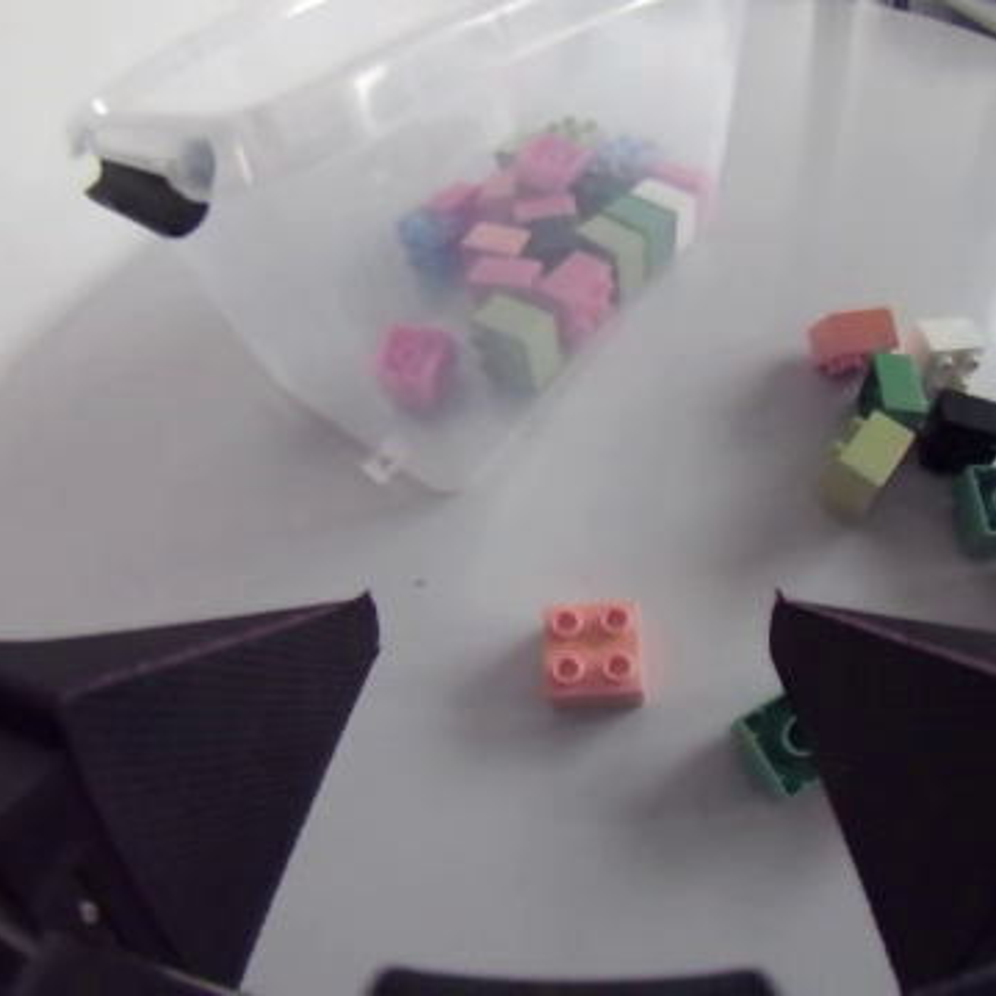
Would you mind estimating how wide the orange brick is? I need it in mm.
32
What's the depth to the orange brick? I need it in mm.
191
